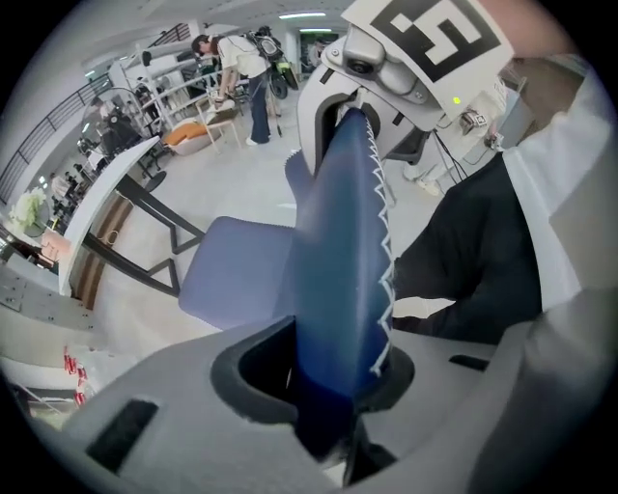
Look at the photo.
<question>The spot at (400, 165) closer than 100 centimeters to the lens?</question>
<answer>no</answer>
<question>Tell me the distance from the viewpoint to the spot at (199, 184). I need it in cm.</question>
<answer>131</answer>
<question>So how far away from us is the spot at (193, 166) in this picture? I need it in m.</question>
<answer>1.49</answer>
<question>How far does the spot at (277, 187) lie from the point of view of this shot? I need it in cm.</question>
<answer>124</answer>
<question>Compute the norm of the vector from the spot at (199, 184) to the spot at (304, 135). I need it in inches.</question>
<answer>70</answer>
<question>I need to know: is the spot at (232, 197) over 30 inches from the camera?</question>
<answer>yes</answer>
